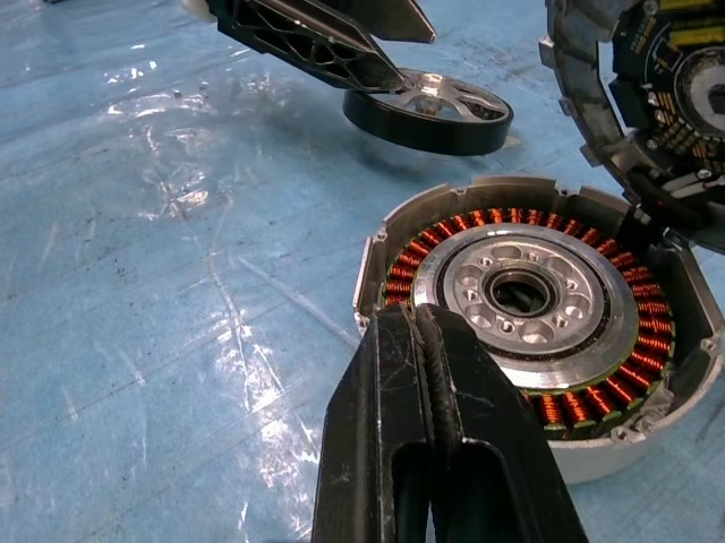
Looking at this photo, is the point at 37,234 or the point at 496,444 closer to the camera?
the point at 496,444

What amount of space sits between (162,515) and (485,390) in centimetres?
10.3

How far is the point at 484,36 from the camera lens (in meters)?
0.33

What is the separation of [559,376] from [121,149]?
26.4 centimetres

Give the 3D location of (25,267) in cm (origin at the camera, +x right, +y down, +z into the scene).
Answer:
(-14.9, -0.4, 19.9)

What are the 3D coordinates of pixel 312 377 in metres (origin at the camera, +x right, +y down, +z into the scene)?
(-0.015, 0.033, 0.147)

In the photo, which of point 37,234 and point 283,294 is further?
point 37,234

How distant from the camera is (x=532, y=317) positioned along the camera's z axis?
0.12 m

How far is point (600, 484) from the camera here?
4.62 inches

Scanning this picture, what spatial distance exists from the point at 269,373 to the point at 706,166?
5.26 inches

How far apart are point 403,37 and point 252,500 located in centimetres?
23.0

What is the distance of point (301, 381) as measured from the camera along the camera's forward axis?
0.479 feet

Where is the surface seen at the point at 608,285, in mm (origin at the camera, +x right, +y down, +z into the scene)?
(70, 3, 124)

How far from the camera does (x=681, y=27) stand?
8.9cm

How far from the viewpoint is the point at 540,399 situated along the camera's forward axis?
0.10m

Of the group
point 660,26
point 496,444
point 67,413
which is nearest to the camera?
point 496,444

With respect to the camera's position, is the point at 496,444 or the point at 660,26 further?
the point at 660,26

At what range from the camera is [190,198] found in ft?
0.73

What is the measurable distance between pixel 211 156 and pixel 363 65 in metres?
0.10

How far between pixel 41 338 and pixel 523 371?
172 mm

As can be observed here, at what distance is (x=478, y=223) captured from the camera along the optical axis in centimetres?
14.7

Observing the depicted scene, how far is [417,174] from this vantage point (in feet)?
0.72

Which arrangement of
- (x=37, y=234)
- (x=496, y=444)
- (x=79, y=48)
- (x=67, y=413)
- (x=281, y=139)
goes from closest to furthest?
(x=496, y=444)
(x=67, y=413)
(x=37, y=234)
(x=281, y=139)
(x=79, y=48)
